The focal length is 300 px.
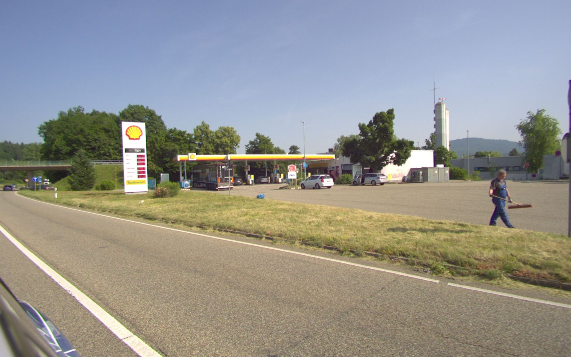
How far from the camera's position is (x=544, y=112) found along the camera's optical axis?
6528 cm

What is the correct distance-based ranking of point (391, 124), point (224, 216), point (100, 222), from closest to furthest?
point (224, 216)
point (100, 222)
point (391, 124)

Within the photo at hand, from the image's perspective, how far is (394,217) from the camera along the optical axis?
8.83 metres

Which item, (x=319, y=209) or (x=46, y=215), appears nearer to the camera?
(x=319, y=209)

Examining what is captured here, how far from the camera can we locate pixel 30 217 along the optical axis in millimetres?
12417

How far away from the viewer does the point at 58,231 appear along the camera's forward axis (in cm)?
887

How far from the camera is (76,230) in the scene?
9.11 m

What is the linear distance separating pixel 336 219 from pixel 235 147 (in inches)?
2850

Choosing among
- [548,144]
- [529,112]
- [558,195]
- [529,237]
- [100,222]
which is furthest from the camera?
[529,112]

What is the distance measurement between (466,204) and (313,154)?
153 ft

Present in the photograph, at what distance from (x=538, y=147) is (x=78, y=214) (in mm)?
81894

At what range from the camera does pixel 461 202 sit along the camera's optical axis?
1427 cm

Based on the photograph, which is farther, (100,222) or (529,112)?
(529,112)

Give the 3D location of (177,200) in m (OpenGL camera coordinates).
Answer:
(-5.87, -1.24, -16.74)

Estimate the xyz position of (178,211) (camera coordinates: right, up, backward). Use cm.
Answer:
(-416, -135, -1203)

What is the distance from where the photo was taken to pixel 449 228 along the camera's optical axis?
22.6 ft

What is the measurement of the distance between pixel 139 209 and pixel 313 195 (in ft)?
42.9

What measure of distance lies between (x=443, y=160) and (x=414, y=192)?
48179 mm

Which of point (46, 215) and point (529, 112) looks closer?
point (46, 215)

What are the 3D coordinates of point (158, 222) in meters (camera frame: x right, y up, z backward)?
(-4.45, -1.59, -10.81)

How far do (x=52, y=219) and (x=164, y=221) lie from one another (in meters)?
4.76

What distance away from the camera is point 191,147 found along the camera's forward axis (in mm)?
74437

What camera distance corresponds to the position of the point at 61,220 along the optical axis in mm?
11537
